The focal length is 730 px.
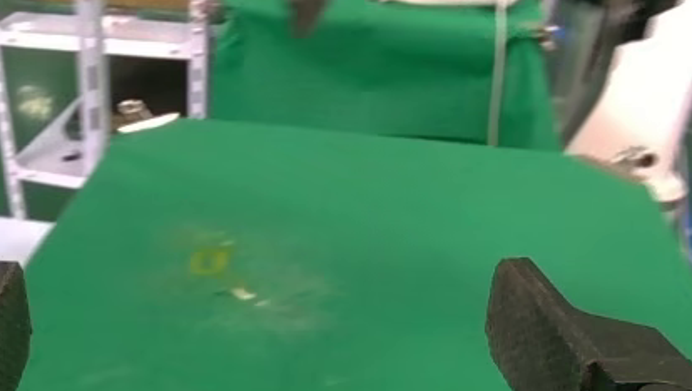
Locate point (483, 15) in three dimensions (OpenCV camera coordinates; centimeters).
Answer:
(23.1, -31.2, 135.4)

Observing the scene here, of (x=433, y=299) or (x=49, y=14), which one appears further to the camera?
(x=49, y=14)

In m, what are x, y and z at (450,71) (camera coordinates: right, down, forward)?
(0.178, -0.221, 1.371)

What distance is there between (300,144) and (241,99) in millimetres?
611

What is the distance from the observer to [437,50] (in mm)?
1352

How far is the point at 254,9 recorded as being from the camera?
132.2cm

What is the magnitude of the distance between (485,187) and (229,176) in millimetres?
268

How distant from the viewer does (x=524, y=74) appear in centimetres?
134.8

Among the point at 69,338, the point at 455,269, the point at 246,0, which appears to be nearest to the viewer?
the point at 69,338

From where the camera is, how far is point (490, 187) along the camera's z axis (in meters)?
0.805

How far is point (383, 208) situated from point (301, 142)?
0.145 metres

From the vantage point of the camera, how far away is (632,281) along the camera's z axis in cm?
69.4

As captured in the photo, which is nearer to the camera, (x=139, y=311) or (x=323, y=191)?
(x=139, y=311)

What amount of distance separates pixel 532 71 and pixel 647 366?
4.170 ft

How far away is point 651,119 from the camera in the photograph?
2.002 m

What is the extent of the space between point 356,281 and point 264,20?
0.810m

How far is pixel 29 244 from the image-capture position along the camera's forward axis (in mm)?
786

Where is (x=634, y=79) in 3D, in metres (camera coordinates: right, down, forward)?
(0.689, -0.281, 1.960)

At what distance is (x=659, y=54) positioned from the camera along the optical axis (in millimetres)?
1929

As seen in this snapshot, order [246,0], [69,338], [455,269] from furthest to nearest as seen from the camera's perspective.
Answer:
[246,0] → [455,269] → [69,338]

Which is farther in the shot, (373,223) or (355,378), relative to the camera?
(373,223)

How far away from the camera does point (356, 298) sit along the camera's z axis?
2.035ft
